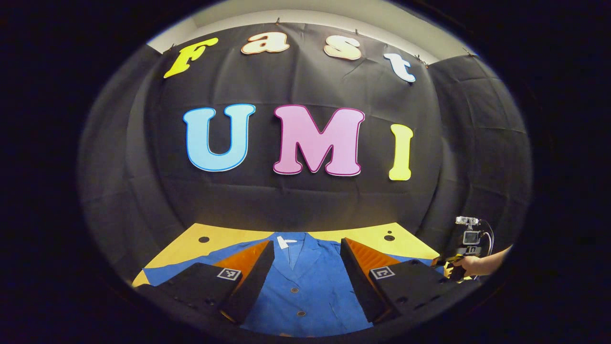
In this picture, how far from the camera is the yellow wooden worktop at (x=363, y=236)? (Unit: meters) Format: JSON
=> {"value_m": 0.657}
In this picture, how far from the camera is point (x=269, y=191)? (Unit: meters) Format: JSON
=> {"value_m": 0.647}
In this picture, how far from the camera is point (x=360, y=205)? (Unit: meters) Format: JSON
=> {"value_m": 0.703}
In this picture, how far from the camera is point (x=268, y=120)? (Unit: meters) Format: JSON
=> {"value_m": 0.557}
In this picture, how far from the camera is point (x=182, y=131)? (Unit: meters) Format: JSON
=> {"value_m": 0.525}
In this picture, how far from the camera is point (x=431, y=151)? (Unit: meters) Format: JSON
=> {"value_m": 0.644}
